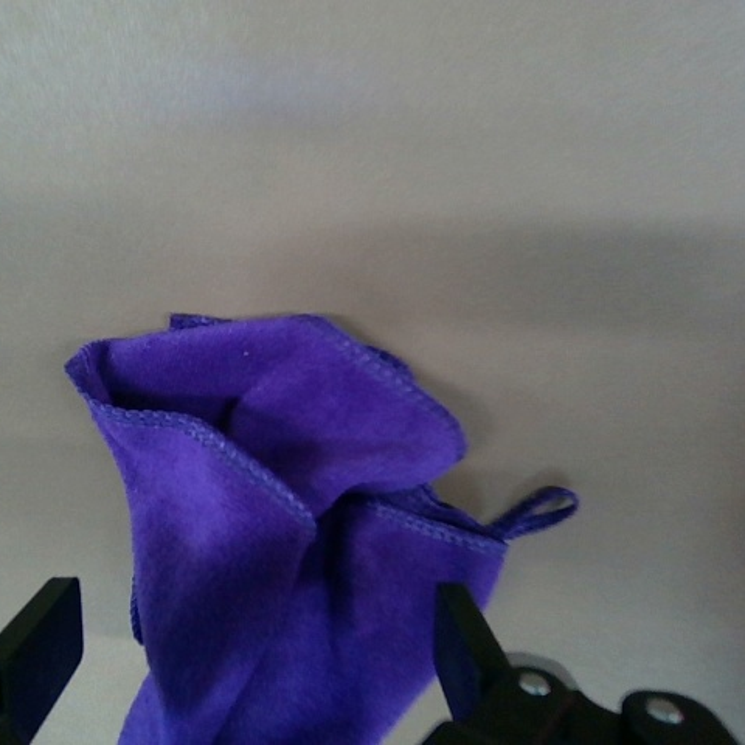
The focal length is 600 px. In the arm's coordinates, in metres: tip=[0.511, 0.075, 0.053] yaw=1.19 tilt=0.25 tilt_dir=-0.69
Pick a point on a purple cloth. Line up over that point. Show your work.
Purple cloth: pixel (277, 446)
Spot straight below the gripper: (263, 593)
Error right in the picture: about 0.001 m
Error up in the picture: about 0.027 m
Picture right, in the arm's axes = (cos(yaw), sin(yaw)) = (cos(1.19), sin(1.19)) = (0.372, 0.928)
Picture up, in the arm's axes = (-sin(yaw), cos(yaw)) = (-0.928, 0.372)
Move = error right * picture right + error up * picture up = 0.001 * (0.372, 0.928) + 0.027 * (-0.928, 0.372) = (-0.025, 0.011) m
Target = tip + move = (0.511, 0.075) + (-0.025, 0.011) = (0.486, 0.086) m
Length of the move = sqrt((-0.025)^2 + 0.011^2) = 0.027 m
Lined up before moving (within 0.02 m)? 0.027 >= 0.02, so no
